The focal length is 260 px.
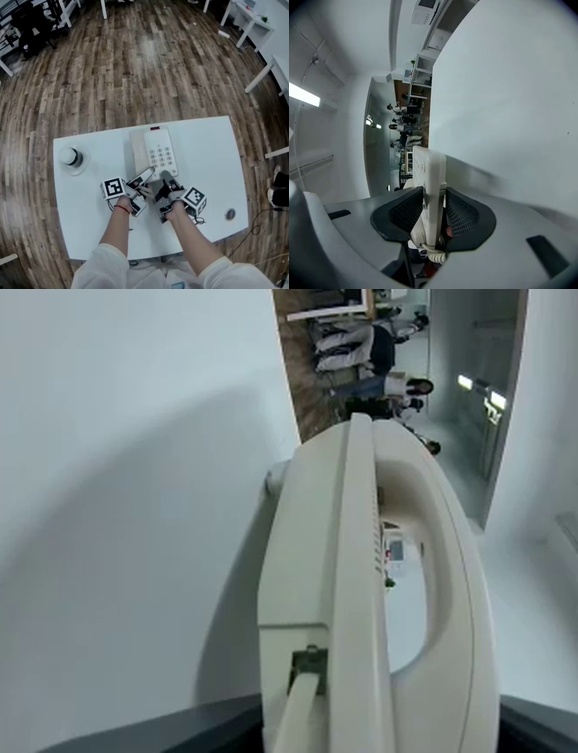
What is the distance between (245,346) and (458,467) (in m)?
5.21

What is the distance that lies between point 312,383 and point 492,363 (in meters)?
4.17

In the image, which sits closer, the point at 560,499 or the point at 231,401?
the point at 231,401

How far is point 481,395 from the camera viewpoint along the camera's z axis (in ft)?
13.43

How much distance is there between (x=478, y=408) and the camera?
4.45 metres

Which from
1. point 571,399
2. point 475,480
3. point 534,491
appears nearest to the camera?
point 571,399

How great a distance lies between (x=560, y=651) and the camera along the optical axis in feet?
4.42

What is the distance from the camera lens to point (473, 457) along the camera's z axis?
14.479 feet

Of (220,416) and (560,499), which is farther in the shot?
(560,499)

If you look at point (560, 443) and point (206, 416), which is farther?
point (560, 443)

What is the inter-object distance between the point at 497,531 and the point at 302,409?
8.857ft

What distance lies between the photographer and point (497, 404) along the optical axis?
3310 mm

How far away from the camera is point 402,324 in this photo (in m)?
3.34

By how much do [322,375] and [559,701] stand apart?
14.577 ft

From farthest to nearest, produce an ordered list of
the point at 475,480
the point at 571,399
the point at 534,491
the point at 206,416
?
the point at 475,480 > the point at 534,491 > the point at 571,399 > the point at 206,416

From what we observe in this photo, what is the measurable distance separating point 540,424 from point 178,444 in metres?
3.14

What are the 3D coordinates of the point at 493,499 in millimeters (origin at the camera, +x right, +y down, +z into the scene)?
(2284, -336, 2442)

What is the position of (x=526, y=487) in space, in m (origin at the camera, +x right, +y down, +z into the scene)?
(2.571, -0.504, 2.208)

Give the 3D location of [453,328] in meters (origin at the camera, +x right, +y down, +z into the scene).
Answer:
(3.341, -4.719, 4.855)

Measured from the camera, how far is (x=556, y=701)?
3.572 ft

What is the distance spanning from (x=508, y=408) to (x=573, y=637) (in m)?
2.44

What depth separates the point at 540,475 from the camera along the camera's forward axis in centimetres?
206.5

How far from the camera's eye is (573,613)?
5.041ft
